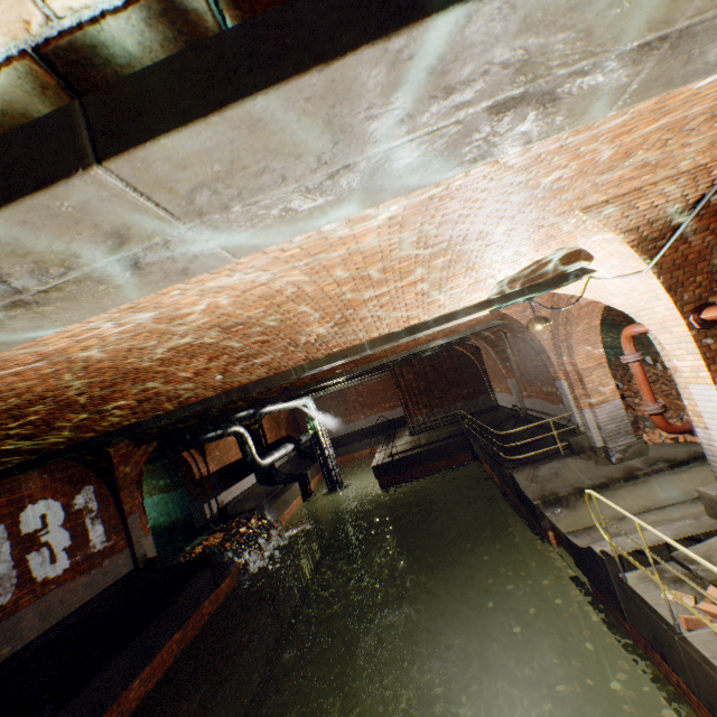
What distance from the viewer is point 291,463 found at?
25750 millimetres

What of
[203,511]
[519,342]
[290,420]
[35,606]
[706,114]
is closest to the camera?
[706,114]

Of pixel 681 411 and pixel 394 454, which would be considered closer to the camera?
pixel 681 411

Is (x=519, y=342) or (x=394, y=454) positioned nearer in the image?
(x=519, y=342)

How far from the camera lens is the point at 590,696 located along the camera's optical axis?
8195mm

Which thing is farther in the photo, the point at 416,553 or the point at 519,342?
the point at 416,553

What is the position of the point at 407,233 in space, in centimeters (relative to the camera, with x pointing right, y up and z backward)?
(37, 94, -269)

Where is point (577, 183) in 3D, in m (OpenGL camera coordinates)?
(1.76, 1.41, -2.88)

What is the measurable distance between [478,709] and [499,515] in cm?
811

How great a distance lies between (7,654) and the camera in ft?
25.5

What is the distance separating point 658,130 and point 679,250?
3.07 m

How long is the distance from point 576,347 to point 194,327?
9222 mm

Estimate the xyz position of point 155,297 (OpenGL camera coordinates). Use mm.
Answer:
(-1128, 339, -1988)

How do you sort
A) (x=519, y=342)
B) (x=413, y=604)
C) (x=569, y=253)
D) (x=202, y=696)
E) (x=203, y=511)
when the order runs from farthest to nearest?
(x=203, y=511) > (x=413, y=604) > (x=519, y=342) > (x=202, y=696) > (x=569, y=253)

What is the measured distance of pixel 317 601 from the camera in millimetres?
16344

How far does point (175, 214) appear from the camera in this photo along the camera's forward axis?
88cm

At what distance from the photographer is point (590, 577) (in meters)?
6.17

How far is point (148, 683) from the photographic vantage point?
26.9 ft

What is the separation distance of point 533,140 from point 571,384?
10087 millimetres

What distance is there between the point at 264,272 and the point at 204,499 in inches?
641

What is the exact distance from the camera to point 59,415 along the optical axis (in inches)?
191

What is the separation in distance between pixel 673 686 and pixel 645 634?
62 centimetres

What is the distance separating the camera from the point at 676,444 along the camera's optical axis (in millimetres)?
9086
